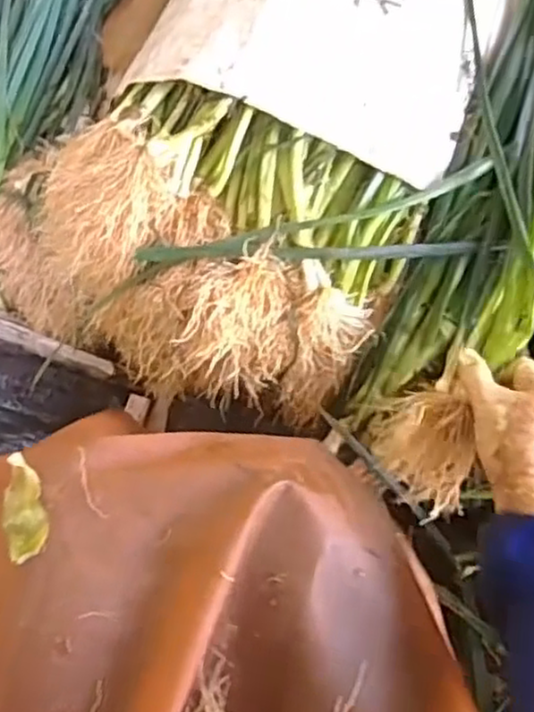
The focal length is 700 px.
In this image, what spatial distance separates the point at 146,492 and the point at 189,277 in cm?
19.1

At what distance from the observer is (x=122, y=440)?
20.31 inches

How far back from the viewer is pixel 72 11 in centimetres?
76.8

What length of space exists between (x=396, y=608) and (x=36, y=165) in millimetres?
559

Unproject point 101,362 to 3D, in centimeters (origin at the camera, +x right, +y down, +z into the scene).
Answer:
(-18.9, 0.5, 80.4)

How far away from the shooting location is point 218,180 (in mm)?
629

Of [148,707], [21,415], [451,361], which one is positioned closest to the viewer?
[148,707]

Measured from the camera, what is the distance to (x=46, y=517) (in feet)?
1.585

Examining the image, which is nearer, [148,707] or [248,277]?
[148,707]

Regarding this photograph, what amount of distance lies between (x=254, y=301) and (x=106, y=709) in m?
0.308

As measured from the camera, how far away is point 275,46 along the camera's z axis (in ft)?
2.021

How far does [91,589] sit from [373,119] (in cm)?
44.6

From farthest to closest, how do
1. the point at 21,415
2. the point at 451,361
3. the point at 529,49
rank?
the point at 21,415, the point at 529,49, the point at 451,361

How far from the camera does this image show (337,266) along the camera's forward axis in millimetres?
625

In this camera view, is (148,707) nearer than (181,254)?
Yes

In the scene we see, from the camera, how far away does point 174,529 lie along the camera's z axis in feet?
1.587

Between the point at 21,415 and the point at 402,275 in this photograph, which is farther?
the point at 21,415

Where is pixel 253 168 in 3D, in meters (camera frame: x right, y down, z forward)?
(-0.012, -0.174, 0.633)

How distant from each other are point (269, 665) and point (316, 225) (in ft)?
1.141

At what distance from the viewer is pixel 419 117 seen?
0.630 metres

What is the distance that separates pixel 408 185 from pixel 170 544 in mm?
364

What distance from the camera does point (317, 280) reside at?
60.4cm

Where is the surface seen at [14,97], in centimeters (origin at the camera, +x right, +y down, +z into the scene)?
(-28.1, -28.8, 74.7)
